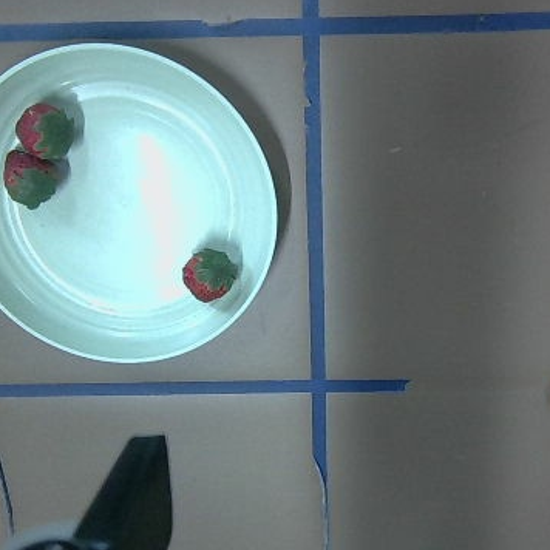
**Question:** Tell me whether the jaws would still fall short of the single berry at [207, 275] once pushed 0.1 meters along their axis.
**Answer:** yes

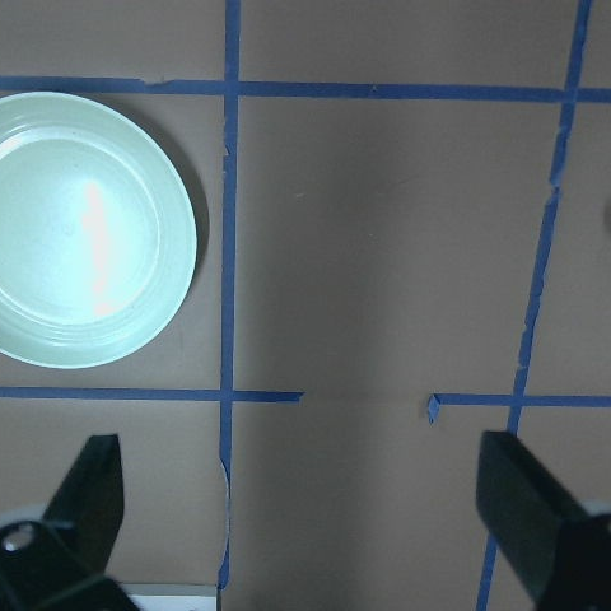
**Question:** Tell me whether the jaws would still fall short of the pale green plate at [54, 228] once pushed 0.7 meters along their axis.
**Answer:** no

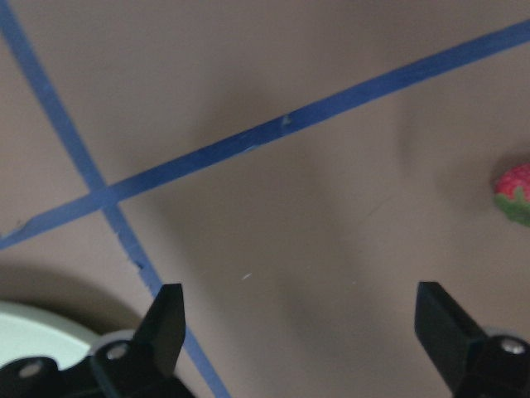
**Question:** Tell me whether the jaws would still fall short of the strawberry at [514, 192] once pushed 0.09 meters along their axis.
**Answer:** no

